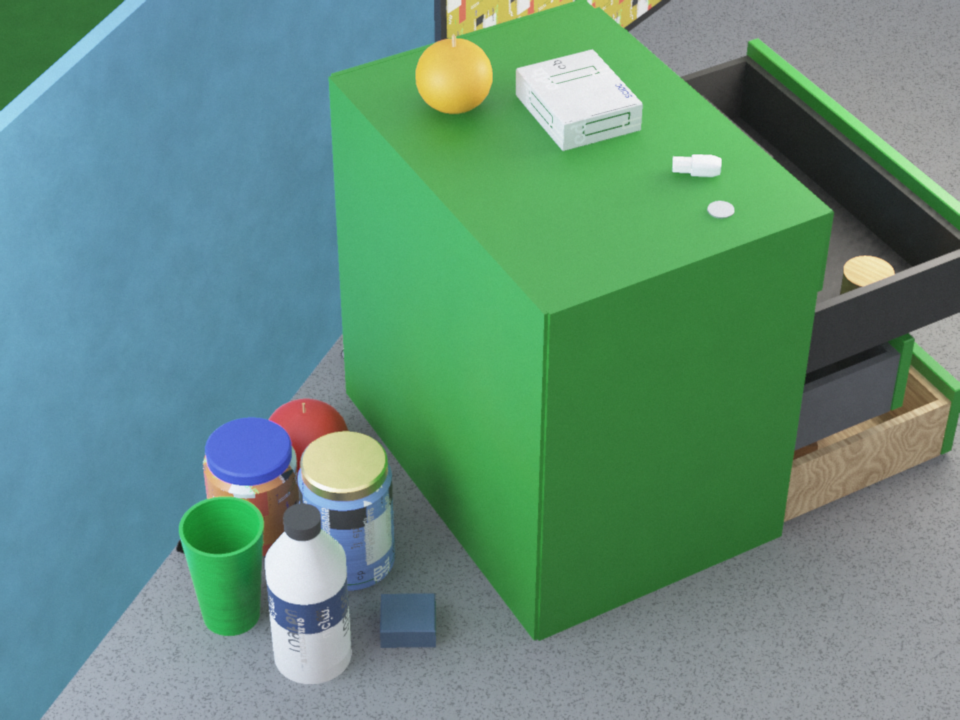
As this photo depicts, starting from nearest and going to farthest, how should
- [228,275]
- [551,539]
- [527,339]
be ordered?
[527,339], [551,539], [228,275]

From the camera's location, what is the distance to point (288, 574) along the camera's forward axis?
5.274 feet

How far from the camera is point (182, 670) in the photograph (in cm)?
169.5

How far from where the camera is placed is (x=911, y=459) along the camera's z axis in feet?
6.124

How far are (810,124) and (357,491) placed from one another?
0.562 m

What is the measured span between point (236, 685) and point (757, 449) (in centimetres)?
48.4

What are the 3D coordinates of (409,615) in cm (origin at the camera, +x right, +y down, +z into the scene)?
(-6.0, 21.8, 171.2)

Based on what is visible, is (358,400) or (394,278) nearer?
(394,278)

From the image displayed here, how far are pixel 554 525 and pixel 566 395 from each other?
0.140 metres

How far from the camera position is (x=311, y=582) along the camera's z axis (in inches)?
63.28

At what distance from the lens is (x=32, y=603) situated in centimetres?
234.2

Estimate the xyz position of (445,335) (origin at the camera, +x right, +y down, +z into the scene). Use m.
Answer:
(-0.029, -0.020, 1.671)

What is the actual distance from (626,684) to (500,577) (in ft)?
0.479

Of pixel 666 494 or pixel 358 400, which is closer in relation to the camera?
pixel 666 494

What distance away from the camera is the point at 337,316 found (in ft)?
9.673

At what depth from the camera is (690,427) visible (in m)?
1.648

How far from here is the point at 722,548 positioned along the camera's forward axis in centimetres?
177.8

